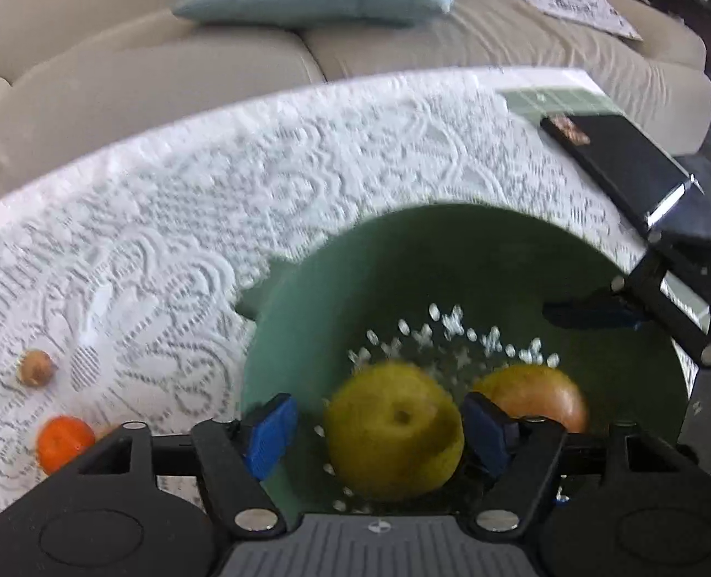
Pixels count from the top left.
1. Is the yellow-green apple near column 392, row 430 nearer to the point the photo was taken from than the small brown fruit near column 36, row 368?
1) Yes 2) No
1
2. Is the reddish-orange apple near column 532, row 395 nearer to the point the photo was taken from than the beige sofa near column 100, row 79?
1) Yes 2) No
1
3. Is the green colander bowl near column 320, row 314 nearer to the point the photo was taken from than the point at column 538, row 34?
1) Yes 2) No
1
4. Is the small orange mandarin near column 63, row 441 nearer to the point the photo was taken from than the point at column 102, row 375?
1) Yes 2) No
1
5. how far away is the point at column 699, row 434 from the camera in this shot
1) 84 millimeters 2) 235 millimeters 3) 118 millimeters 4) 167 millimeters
1
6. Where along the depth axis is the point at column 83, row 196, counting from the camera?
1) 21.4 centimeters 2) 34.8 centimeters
2
